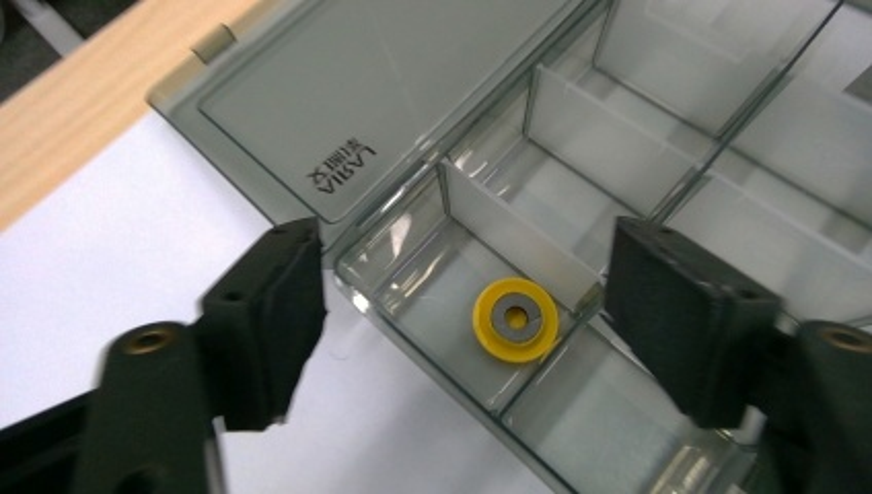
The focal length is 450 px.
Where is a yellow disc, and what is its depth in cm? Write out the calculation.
Position in the image: (513, 353)
Edge pixels: (474, 320), (558, 320)
Apparent span = 558 - 474 = 84 px
Physical span: about 2.9 cm
Distance = focal length * physical span / apparent span = 450 * 2.9 / 84 = 15.5 cm
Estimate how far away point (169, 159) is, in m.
0.204
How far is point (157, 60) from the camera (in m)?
0.256
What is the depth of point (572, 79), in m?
0.199
